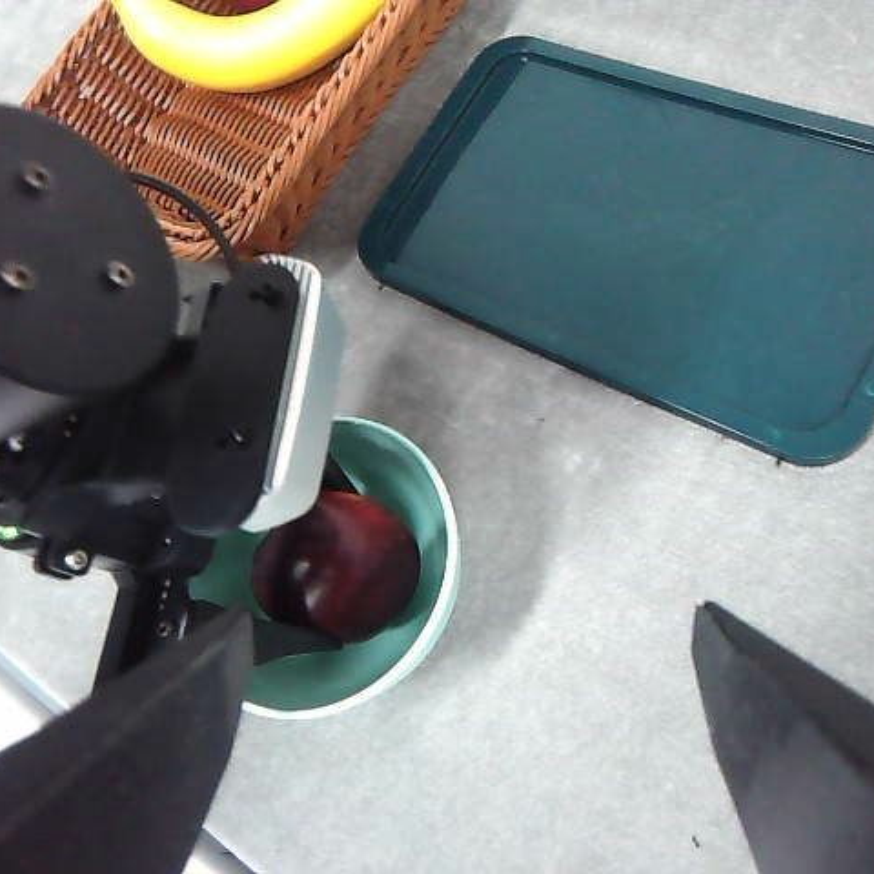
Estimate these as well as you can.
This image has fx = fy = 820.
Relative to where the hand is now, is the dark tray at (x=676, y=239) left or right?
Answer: Easy: right.
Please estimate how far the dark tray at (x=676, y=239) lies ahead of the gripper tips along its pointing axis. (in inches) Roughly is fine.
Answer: It's 11in.
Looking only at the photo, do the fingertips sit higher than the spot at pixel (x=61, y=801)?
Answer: Yes.
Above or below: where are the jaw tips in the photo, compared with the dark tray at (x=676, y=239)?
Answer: The jaw tips appear below the dark tray at (x=676, y=239) in the photo.
